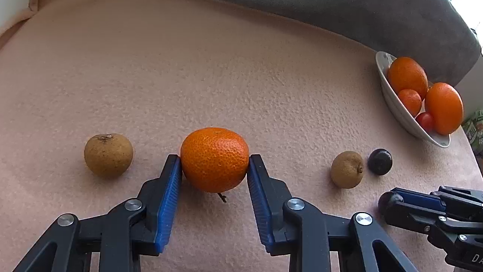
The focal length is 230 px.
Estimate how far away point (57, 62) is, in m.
0.156
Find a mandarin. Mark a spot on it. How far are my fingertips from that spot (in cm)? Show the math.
Where the fingertips would meet: pixel (214, 161), depth ≈ 13.1 cm
Mandarin: pixel (215, 158), depth ≈ 10.6 cm
Forward = object depth − fingertip depth = 10.6 − 13.1 = -2.5 cm
Right of the fingertips ≈ 0.0 cm
Down from the fingertips ≈ -0.8 cm
Straight-line distance = √(forward² + right² + down²) = √((-2.5)² + 0.0² + (-0.8)²) = 2.6 cm
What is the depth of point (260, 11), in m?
0.276
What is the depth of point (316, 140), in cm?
17.4
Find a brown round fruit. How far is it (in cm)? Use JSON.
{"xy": [108, 155], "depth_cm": 10.6}
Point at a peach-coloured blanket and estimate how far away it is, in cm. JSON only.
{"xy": [181, 62], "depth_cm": 19.2}
